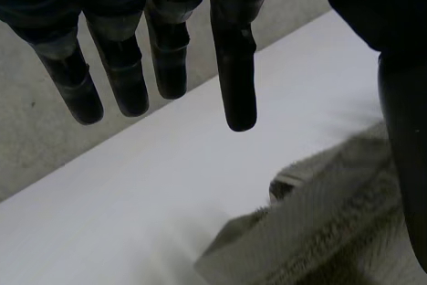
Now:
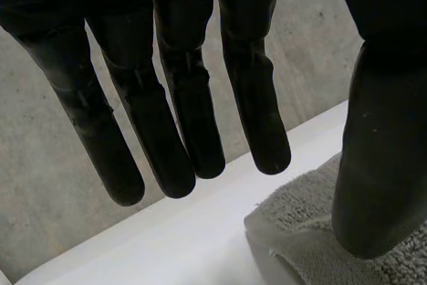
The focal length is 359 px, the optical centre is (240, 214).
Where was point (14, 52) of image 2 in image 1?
out of view
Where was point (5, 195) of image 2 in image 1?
out of view
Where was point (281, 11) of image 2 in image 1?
out of view
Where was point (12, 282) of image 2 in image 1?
out of view
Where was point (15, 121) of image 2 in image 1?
out of view
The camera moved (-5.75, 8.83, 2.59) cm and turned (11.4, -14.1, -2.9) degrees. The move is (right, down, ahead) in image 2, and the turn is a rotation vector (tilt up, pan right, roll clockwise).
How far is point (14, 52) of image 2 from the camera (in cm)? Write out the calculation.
Same point in image 1: out of view, so can't triangulate
Estimated depth ≈ 50.8 cm
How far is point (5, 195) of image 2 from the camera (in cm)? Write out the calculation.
Same point in image 1: out of view, so can't triangulate
Estimated depth ≈ 54.7 cm
